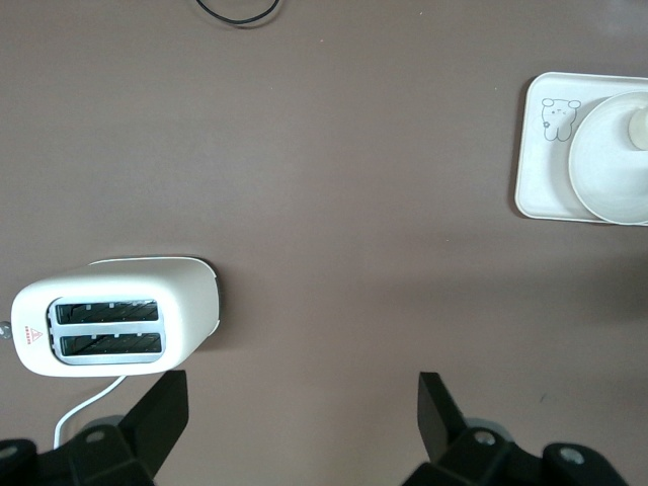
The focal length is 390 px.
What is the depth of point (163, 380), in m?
0.141
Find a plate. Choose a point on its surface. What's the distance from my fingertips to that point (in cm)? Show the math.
Where the fingertips would meet: pixel (302, 395), depth ~ 16.4 cm
Plate: pixel (609, 167), depth ~ 60.8 cm
Ahead = object depth - fingertip depth = 60.8 - 16.4 = 44.4 cm
Right of the fingertips ~ 45.1 cm
Down from the fingertips ~ -18.7 cm
Straight-line distance = sqrt(ahead**2 + right**2 + down**2) = sqrt(44.4**2 + 45.1**2 + (-18.7)**2) = 66.0 cm
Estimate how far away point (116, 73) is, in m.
0.599
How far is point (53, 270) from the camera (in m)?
0.636
